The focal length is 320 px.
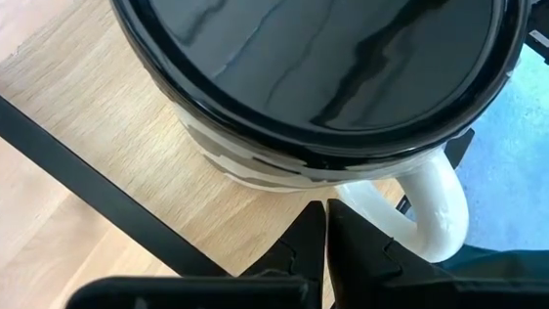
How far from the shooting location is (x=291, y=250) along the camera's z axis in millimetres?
67

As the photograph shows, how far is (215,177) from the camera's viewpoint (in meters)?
0.16

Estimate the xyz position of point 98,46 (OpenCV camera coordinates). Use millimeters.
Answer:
(-90, -55, 164)

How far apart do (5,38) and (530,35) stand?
76.6 cm

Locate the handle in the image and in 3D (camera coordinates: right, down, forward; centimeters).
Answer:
(443, 209), at (5.2, 1.7, 9.5)

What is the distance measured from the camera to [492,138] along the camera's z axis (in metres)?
1.18

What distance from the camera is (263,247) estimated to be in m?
0.16

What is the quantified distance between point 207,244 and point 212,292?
0.414 ft

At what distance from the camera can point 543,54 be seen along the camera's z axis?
0.56 metres

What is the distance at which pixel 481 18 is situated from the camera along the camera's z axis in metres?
0.08

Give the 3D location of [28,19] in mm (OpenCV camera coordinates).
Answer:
(-230, -127, 305)

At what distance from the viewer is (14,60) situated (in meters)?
0.15

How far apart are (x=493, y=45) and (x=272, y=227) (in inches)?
4.73

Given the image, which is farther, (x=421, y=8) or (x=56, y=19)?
(x=56, y=19)

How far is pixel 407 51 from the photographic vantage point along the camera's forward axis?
0.08 metres

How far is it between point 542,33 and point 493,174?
0.77 metres

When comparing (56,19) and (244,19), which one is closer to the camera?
(244,19)

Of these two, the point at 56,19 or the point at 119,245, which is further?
the point at 119,245
